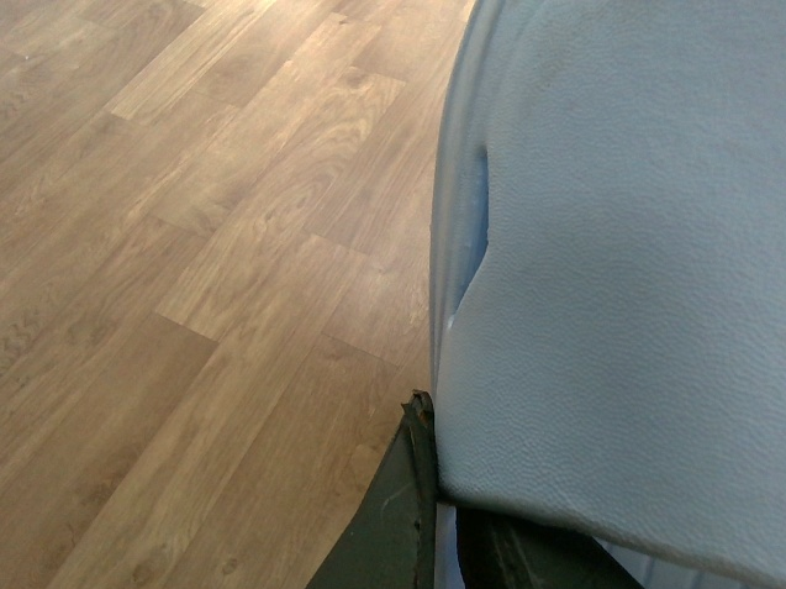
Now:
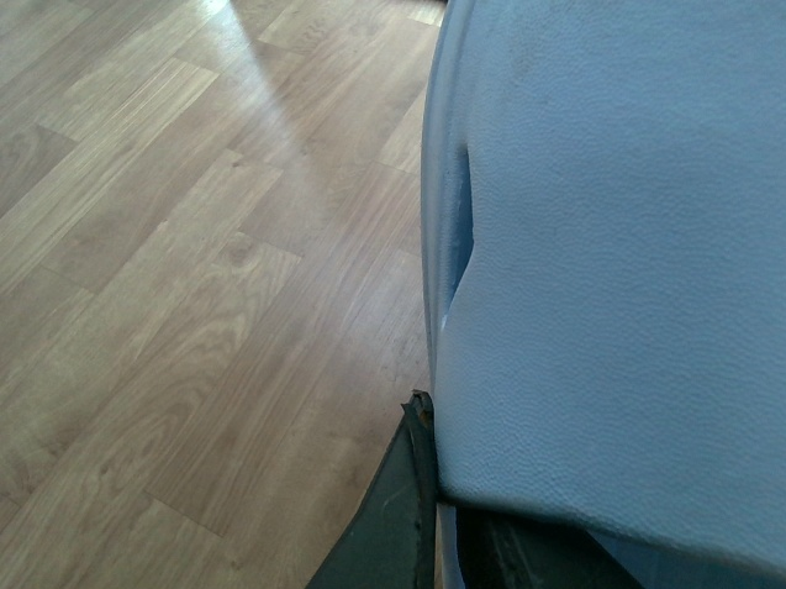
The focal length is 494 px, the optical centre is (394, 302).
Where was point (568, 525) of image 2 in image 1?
on the gripper
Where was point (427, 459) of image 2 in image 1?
on the gripper
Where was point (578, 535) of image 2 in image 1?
on the gripper
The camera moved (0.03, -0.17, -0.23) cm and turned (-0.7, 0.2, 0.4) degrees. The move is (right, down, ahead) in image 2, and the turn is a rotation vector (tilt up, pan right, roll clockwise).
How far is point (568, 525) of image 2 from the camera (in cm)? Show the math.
Match in image 1: it moves with the camera, so can't triangulate
Depth ≈ 6.2 cm
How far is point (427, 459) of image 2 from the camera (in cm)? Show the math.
Match in image 1: it moves with the camera, so can't triangulate
Depth ≈ 7.4 cm
